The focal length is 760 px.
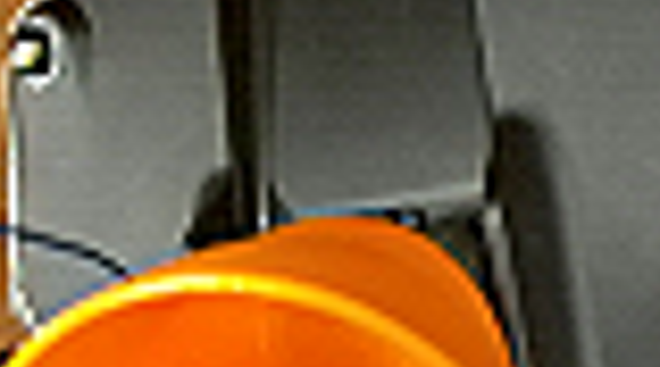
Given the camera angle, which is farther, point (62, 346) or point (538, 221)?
point (538, 221)

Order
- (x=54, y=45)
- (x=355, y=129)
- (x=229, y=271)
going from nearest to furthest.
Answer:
(x=229, y=271) → (x=355, y=129) → (x=54, y=45)

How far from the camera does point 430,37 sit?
1.522ft

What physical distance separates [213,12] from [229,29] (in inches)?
0.64

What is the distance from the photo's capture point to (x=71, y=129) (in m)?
0.611

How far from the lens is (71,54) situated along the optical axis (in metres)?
0.601

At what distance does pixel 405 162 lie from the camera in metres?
0.479

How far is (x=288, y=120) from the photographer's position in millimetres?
530

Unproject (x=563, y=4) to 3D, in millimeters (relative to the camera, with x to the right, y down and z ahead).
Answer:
(134, -103, 418)

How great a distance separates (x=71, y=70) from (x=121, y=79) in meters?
0.052

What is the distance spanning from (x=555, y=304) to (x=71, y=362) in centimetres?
33.6

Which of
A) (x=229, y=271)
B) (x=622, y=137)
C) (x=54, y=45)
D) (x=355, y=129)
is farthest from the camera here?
(x=54, y=45)

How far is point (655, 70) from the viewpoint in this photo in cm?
39.9

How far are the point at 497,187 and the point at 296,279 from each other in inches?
13.05

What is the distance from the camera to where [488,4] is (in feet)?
1.427

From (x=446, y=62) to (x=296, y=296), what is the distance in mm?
357

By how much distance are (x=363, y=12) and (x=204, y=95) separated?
0.431 feet

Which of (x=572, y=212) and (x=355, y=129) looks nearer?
(x=572, y=212)

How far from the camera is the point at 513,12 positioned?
42.9cm

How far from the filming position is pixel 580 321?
0.418 meters

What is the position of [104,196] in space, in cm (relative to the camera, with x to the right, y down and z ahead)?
(-17.0, 0.9, 59.3)

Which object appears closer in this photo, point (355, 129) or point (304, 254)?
point (304, 254)

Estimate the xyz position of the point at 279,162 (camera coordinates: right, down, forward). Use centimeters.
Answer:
(-3.4, -1.5, 53.4)
